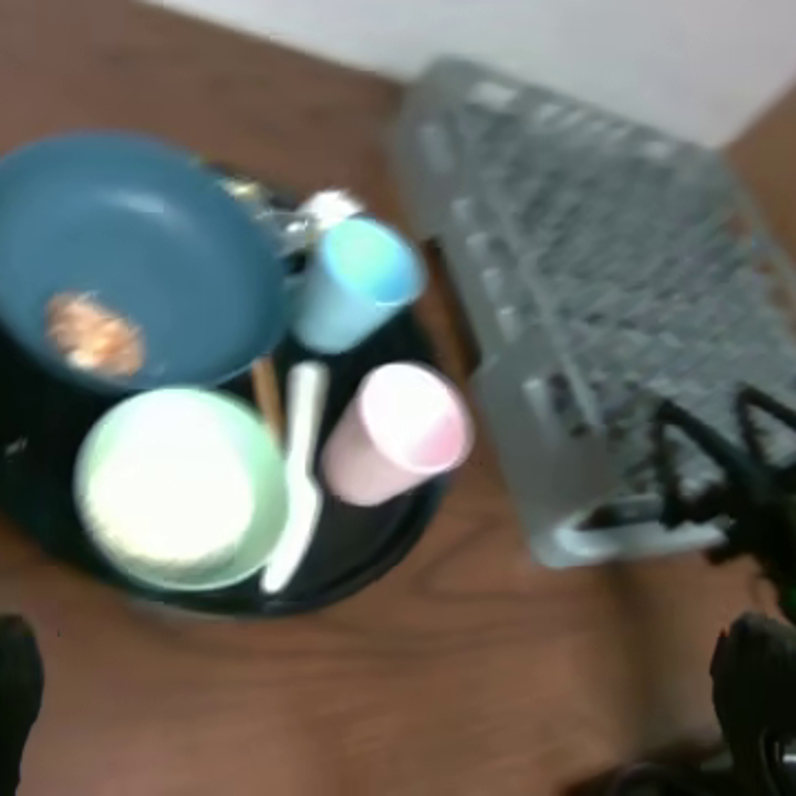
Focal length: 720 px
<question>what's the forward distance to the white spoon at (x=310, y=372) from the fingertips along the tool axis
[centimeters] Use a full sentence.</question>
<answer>The forward distance from the fingertips along the approach axis to the white spoon at (x=310, y=372) is 41.4 cm.</answer>
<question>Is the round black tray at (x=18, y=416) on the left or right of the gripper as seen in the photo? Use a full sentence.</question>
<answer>Aligning the TCP with the round black tray at (x=18, y=416) requires a shift to the left.</answer>
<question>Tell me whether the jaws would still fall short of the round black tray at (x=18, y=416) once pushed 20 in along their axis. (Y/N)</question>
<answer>N</answer>
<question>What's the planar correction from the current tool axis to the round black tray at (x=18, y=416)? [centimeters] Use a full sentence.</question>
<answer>The sideways and vertical offset from the gripper's axis to the round black tray at (x=18, y=416) is 21.0 cm left and 11.9 cm down.</answer>
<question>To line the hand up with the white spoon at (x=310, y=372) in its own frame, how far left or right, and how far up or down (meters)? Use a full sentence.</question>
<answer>To line the gripper up with the white spoon at (x=310, y=372) in its own frame, it should move 0.053 m left and 0.144 m down.</answer>
